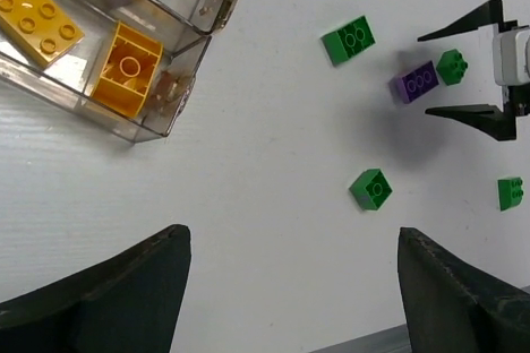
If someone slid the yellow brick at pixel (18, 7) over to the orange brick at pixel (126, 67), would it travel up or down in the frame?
Down.

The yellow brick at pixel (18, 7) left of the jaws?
Yes.

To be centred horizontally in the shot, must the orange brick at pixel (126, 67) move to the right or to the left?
Right.

